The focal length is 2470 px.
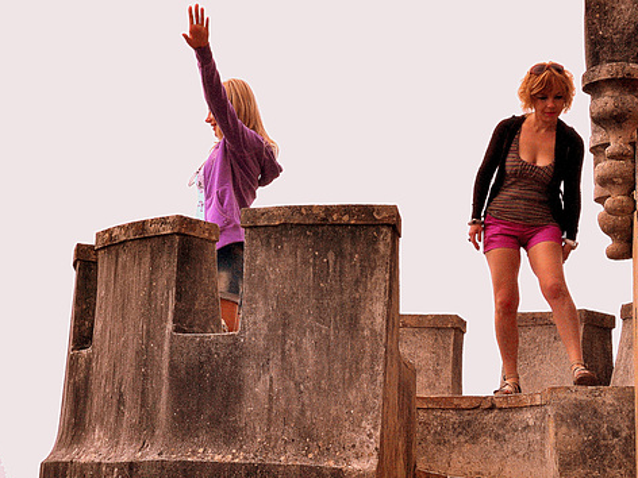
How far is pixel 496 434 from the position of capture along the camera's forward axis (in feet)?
43.8

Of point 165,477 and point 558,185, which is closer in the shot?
point 165,477

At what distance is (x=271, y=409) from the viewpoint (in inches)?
403

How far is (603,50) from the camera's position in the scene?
11514mm

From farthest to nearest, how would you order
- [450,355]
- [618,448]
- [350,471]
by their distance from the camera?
[450,355]
[618,448]
[350,471]

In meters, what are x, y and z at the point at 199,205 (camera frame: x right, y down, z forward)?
(-0.61, -0.17, 12.67)

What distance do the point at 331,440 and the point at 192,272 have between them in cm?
128

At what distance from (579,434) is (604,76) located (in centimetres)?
189

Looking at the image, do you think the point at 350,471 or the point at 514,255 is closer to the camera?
the point at 350,471

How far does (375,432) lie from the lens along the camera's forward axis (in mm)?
9952

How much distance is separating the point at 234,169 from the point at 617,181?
2028mm

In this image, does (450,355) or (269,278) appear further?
(450,355)

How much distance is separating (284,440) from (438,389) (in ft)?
23.6

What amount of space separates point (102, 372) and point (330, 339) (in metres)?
1.60

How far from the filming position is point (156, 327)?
1084cm

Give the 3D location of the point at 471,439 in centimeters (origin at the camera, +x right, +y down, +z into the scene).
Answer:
(83, 110, 1350)

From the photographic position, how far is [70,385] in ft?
39.6

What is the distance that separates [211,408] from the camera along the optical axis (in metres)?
10.4

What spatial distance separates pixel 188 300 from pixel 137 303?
35 cm

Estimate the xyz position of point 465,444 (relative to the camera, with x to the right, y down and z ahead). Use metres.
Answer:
(0.80, 1.13, 13.53)

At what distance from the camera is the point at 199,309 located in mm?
10934

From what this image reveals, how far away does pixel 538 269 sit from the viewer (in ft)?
41.6

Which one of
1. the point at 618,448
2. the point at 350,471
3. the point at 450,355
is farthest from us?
the point at 450,355
